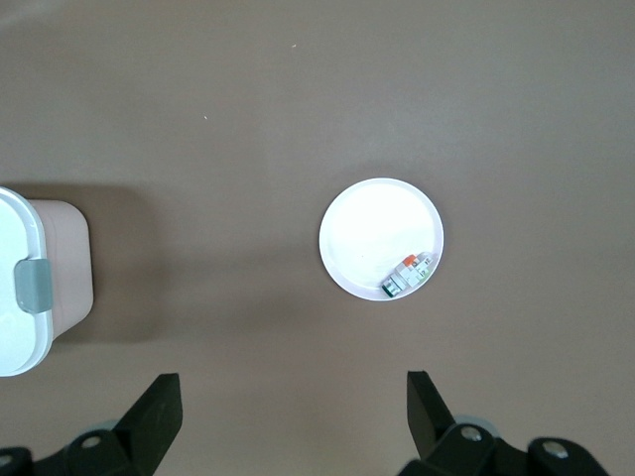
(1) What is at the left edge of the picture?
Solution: It is a white container with a lid and a grey-blue latch.
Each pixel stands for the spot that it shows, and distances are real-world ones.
(2) What is the Euclidean distance between the spot at x=400, y=443 and the spot at x=360, y=374? Reply in plain English.
Solution: ~139 millimeters
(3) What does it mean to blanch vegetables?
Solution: Boil briefly, then chill in ice water
(4) which one is more distant the box at pixel x=30, y=282 or the spot at x=574, y=221
Reply in plain English.
Solution: That's the spot at x=574, y=221.
(5) The white plate at pixel x=362, y=223 — depth? Reply in plain English.
Solution: Maybe 582 millimeters.
(6) From the white plate at pixel x=362, y=223, how far is the box at pixel x=30, y=282? Reply in plain English.
Solution: Straight line: 435 millimeters.
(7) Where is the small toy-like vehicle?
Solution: On the white plate
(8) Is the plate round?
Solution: Yes, it is
